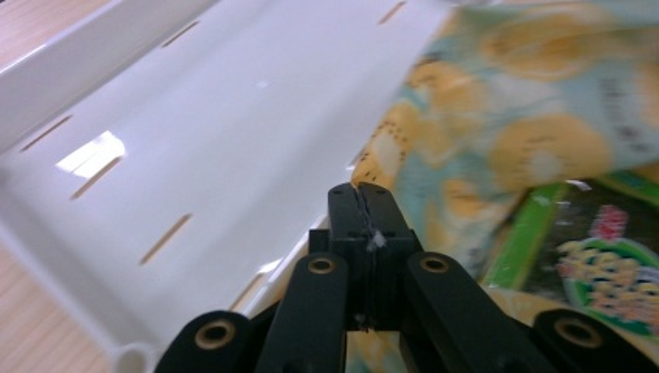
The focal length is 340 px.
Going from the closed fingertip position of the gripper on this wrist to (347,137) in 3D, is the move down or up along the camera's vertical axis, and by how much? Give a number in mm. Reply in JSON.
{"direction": "up", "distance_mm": 39}

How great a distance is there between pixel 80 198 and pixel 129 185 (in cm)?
2.9

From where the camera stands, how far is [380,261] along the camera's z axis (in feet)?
0.26

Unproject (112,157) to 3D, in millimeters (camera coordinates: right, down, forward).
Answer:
(-137, -18, 212)

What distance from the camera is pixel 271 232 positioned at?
7.42 inches

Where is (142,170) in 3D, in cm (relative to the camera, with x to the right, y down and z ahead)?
(-11.6, -1.0, 20.7)

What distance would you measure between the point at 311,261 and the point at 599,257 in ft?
0.54

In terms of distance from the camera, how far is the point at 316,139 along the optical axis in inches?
8.49

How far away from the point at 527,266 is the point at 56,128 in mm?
295

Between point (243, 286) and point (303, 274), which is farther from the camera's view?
point (243, 286)

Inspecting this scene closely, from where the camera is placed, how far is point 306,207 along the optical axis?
0.20 metres

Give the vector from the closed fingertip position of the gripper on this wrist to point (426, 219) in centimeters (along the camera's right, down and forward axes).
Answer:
(4.0, 1.0, 6.0)

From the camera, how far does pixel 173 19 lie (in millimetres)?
259

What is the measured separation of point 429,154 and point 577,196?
0.268 feet

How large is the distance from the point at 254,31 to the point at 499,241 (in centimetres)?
22.6

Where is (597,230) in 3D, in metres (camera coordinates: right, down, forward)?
(0.136, 0.022, 0.169)

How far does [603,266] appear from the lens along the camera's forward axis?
0.529 ft

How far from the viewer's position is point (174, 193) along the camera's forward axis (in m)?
0.20

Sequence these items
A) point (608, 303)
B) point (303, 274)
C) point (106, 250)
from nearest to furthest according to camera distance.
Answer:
1. point (303, 274)
2. point (608, 303)
3. point (106, 250)

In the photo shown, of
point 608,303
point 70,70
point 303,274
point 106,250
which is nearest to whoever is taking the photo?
point 303,274

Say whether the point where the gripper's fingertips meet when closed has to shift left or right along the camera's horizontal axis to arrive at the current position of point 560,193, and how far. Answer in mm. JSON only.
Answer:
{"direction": "right", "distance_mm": 114}

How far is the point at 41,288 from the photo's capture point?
7.10 inches

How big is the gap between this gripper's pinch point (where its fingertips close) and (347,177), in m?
0.09

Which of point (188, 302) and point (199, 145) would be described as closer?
point (188, 302)

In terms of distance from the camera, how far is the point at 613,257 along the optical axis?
0.533ft

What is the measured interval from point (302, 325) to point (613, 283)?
0.566 feet
